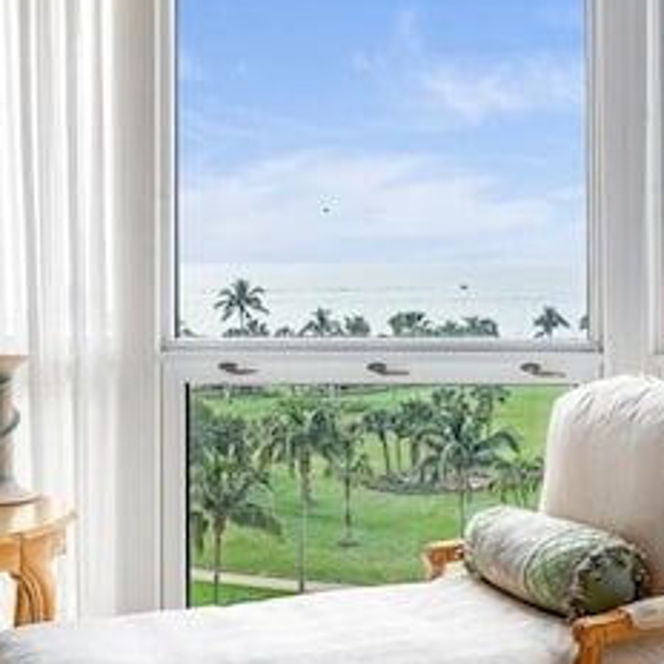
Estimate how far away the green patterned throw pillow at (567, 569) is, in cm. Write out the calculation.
Edges: (463, 533), (645, 594)
Physical size ≈ 36.1 cm
Size in pixels = √((645 − 463)² + (594 − 533)²) = 192 px
Focal length ≈ 1260 px
Depth = focal length × physical size ÷ size in pixels = 1260 × 36.1 ÷ 192 = 236.9 cm
